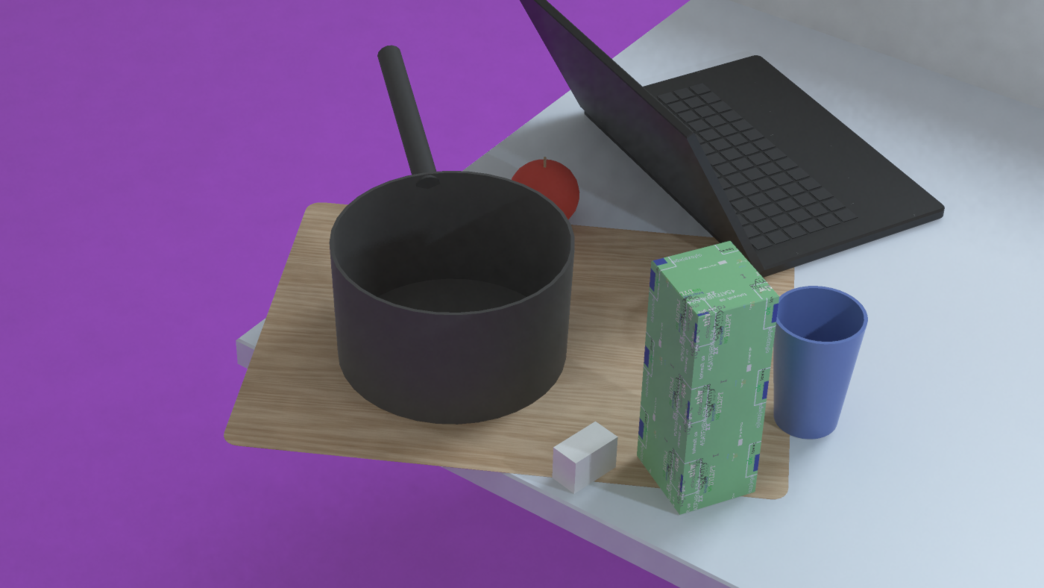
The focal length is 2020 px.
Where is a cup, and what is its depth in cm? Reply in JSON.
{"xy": [812, 363], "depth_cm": 157.5}
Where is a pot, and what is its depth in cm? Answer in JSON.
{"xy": [449, 269], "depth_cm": 178.2}
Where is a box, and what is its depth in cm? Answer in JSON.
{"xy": [705, 375], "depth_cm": 148.1}
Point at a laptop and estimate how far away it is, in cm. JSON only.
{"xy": [752, 148], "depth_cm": 194.9}
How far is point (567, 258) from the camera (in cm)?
167.2
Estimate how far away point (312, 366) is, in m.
1.694
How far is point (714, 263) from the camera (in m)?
1.494
